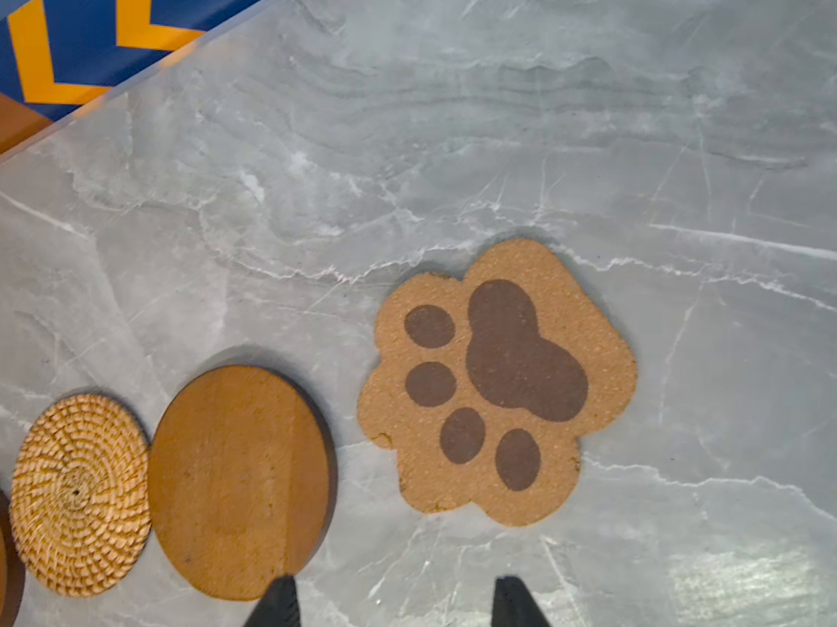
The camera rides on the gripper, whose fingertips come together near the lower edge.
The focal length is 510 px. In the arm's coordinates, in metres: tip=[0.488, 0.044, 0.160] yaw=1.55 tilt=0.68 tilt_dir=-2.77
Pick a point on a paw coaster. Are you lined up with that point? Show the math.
Paw coaster: at (504, 374)
Where the gripper would land if it went straight down: (504, 491)
Offset right in the picture ~ 0.001 m
Offset up in the picture ~ 0.049 m
Picture right, in the arm's axes = (cos(yaw), sin(yaw)) = (cos(1.55), sin(1.55)) = (0.021, 1.000)
Picture up, in the arm's axes = (-sin(yaw), cos(yaw)) = (-1.000, 0.021)
Move = offset right * picture right + offset up * picture up = 0.001 * (0.021, 1.000) + 0.049 * (-1.000, 0.021) = (-0.049, 0.002) m
New position = tip + move = (0.488, 0.044) + (-0.049, 0.002) = (0.439, 0.046) m
Length of the move = sqrt((-0.049)**2 + 0.002**2) = 0.049 m
Lined up (within 0.02 m)? 0.049 >= 0.02, so no
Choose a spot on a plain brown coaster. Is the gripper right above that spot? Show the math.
Plain brown coaster: at (243, 458)
Where the gripper would land if it went straight down: (504, 491)
Offset right in the picture ~ -0.132 m
Offset up in the picture ~ 0.009 m
Picture right, in the arm's axes = (cos(yaw), sin(yaw)) = (cos(1.55), sin(1.55)) = (0.021, 1.000)
Picture up, in the arm's axes = (-sin(yaw), cos(yaw)) = (-1.000, 0.021)
Move = offset right * picture right + offset up * picture up = -0.132 * (0.021, 1.000) + 0.009 * (-1.000, 0.021) = (-0.012, -0.132) m
New position = tip + move = (0.488, 0.044) + (-0.012, -0.132) = (0.476, -0.088) m
Length of the move = sqrt((-0.012)**2 + (-0.132)**2) = 0.133 m
Lined up (within 0.02 m)? 0.133 >= 0.02, so no
